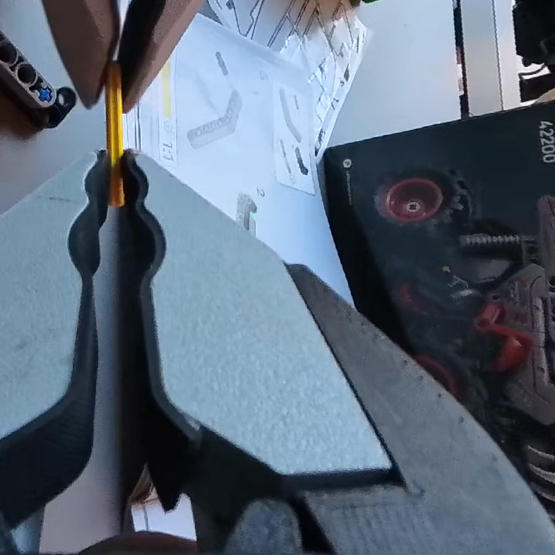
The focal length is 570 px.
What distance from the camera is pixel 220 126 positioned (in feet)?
0.801

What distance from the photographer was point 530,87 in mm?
2057

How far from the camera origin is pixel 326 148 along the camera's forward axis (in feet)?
1.056

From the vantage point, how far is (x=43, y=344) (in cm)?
7.6

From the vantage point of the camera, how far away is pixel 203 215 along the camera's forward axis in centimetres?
10.8

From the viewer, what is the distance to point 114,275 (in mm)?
192

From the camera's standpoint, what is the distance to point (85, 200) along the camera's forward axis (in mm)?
104

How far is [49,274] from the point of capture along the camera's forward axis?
0.087m
